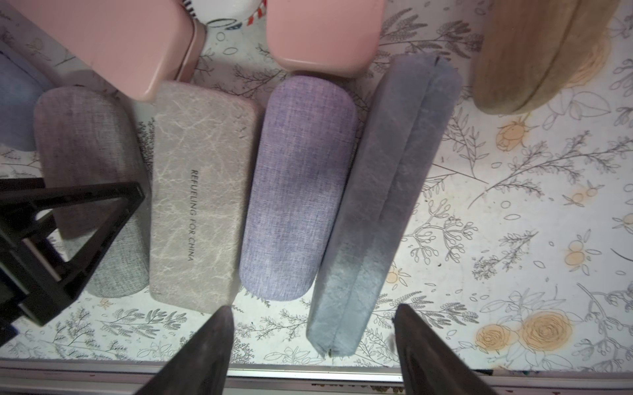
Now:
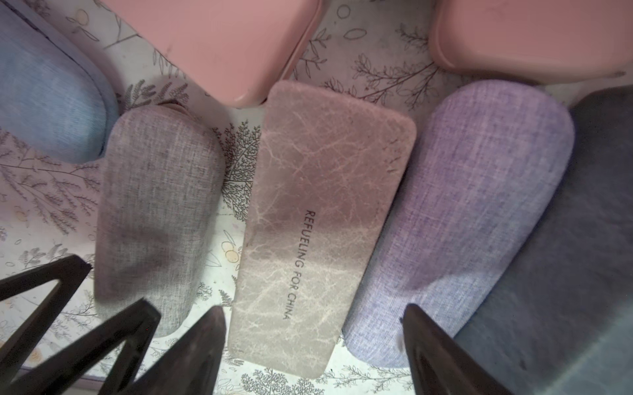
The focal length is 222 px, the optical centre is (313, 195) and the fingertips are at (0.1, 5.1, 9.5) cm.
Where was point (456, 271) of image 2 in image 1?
[302, 209]
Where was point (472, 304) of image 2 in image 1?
[321, 236]
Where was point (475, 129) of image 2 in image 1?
[285, 106]
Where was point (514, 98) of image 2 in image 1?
[307, 86]
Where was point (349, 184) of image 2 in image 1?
[216, 148]
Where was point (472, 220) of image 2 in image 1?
[298, 168]
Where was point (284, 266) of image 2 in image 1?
[182, 215]
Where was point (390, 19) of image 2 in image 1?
[251, 41]
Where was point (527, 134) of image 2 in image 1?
[318, 108]
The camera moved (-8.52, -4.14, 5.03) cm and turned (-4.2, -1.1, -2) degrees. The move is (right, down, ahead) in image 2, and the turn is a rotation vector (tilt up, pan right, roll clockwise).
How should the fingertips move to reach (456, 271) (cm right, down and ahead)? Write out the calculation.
Same point in image 1: (302, 209)
Lens distortion: small
Without the rotation = (302, 209) rotated by (4.2, 1.1, 2) degrees = (306, 192)
Disparity in x = 306 − 456 = -150 px
Pixels from centre = 306 − 313 = -7 px
Depth = (focal length × move right − pixels from centre × move ahead) / disparity = (222 × (-8.52) − (-7) × 5.03) / (-150) = (-1891.44 − (-35.21)) / (-150) = -1856.23 / (-150) = 12.4 cm
Right of the camera ≈ 8.1 cm
Down from the camera ≈ 3.9 cm
From the fingertips = (right, down, depth) − fingertips = (8.1, 3.9, 12.4) − (0.1, 5.1, 9.5) = (8.0, -1.2, 2.9) cm
Between the fingers? no
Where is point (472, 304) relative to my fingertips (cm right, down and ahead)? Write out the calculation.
Same point in image 1: (321, 236)
Lens distortion: small
Without the rotation = (321, 236) rotated by (4.2, 1.1, 2) degrees = (324, 220)
Disparity in x = 324 − 472 = -148 px
Pixels from centre = 324 − 313 = 11 px
Depth = (focal length × move right − pixels from centre × move ahead) / disparity = (222 × (-8.52) − 11 × 5.03) / (-148) = (-1891.44 − 55.33) / (-148) = -1946.77 / (-148) = 13.2 cm
Right of the camera ≈ 9.5 cm
Down from the camera ≈ 6.1 cm
From the fingertips = (right, down, depth) − fingertips = (9.5, 6.1, 13.2) − (0.1, 5.1, 9.5) = (9.4, 1.0, 3.7) cm
Between the fingers? no
